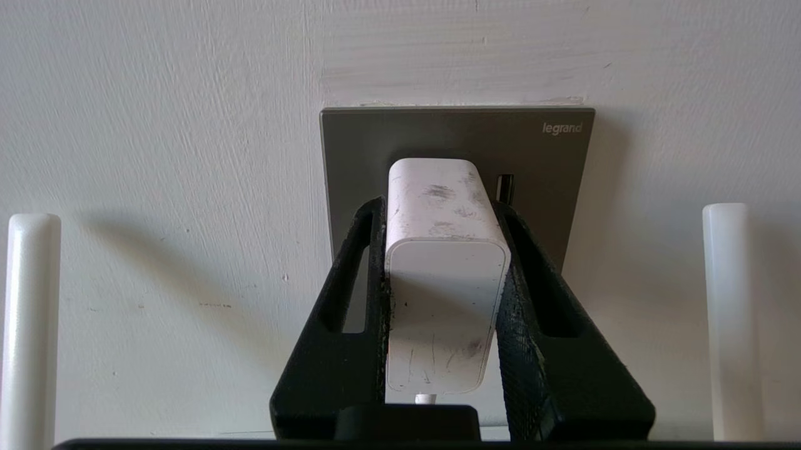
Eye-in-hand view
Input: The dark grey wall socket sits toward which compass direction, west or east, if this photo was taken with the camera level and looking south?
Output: west
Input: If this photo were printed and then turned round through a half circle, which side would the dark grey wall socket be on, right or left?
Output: left
